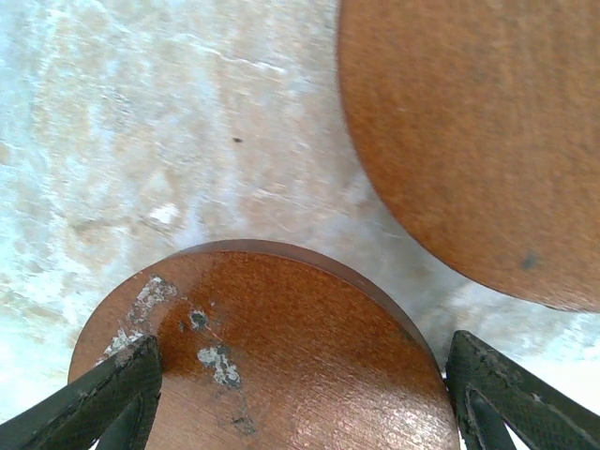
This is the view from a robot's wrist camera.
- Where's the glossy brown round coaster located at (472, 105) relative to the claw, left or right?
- Right.
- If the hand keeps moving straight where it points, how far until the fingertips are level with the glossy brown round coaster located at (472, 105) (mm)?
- 6 mm.
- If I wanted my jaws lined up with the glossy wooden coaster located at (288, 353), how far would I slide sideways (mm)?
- Left by 4 mm.
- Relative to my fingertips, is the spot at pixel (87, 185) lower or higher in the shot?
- Higher.
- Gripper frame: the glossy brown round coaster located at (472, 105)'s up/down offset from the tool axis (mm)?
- Up by 61 mm.
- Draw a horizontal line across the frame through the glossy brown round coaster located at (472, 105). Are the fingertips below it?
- Yes.
